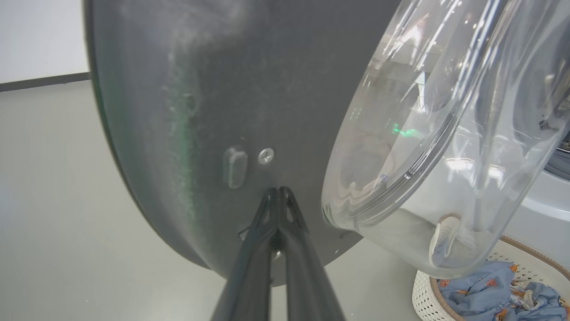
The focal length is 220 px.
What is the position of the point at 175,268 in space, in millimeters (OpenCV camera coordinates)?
(-255, 266, 516)

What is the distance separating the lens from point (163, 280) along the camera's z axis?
0.50 metres

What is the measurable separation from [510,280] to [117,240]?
33.57 inches

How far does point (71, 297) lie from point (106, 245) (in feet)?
0.40

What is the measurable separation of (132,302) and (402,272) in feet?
2.00

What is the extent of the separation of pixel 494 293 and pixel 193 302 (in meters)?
0.59

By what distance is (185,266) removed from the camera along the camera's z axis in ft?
1.71

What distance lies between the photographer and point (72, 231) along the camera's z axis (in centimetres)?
55.6

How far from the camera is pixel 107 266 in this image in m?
0.51

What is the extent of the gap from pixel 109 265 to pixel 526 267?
924 millimetres

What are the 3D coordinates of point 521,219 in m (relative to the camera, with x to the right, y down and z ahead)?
(0.469, 0.126, 0.411)

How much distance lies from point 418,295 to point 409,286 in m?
0.06

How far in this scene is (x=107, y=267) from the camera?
20.00 inches

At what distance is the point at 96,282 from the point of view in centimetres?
48.4

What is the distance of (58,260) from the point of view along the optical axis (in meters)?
0.51

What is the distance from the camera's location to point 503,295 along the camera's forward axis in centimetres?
37.1

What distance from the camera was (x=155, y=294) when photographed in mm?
478

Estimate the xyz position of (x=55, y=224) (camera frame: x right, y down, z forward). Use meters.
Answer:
(-0.591, 0.178, 0.547)
